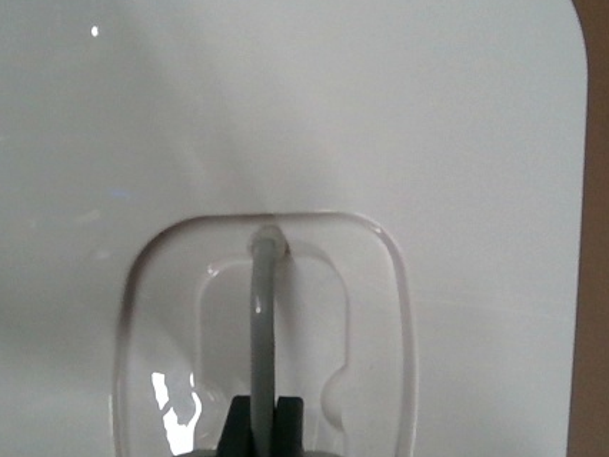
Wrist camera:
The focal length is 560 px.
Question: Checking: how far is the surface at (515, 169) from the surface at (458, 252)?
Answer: Approx. 1.3 inches.

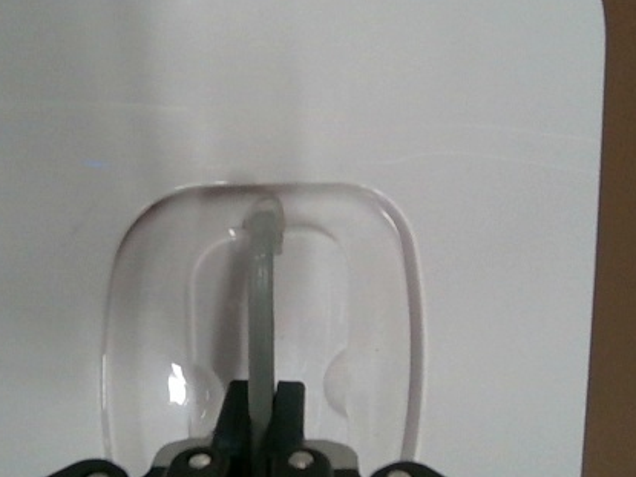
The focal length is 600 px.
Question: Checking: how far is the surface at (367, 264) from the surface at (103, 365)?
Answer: Approx. 3.3 inches.

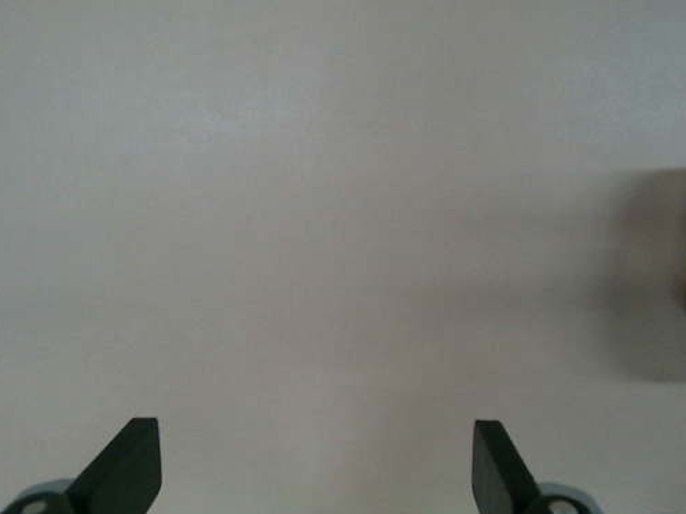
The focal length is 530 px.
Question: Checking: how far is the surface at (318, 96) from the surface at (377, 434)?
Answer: Approx. 16.6 inches.

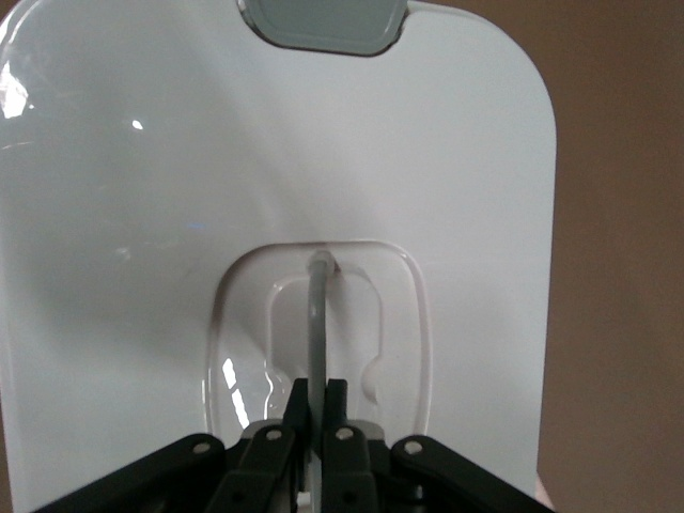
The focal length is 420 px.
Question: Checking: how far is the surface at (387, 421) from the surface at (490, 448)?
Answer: Approx. 2.2 inches.

